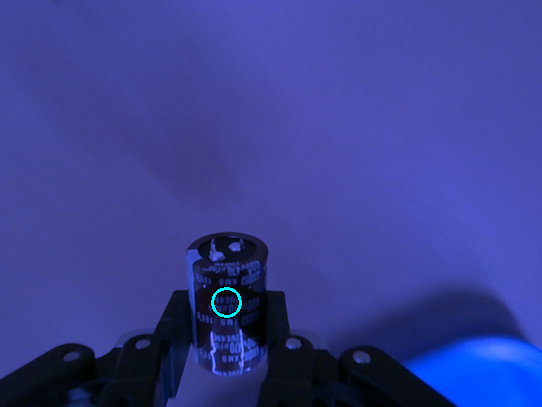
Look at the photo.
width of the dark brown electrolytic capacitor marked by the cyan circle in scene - 28 mm
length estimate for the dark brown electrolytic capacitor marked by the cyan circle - 52 mm
